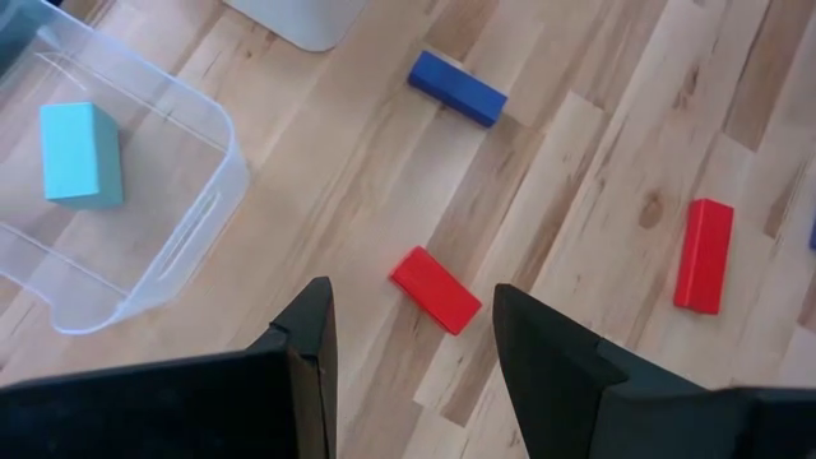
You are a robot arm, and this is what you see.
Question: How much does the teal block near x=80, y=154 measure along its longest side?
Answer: Around 6.6 centimetres, longest side.

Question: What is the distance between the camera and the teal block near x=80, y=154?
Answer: It's about 25.2 centimetres away.

